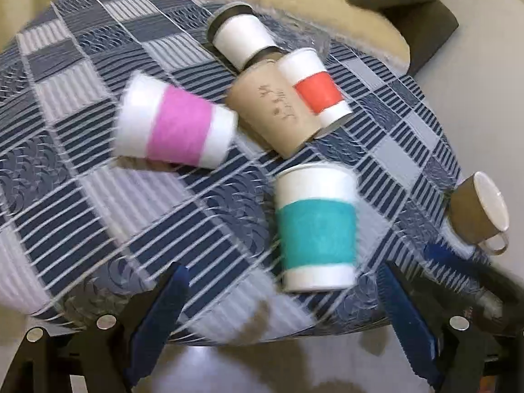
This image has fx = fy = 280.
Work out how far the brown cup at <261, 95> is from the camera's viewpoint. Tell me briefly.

Around 0.253 m.

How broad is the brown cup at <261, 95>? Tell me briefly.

Around 0.056 m across.

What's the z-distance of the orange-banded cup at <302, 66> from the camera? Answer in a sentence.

I'd say 0.291 m.

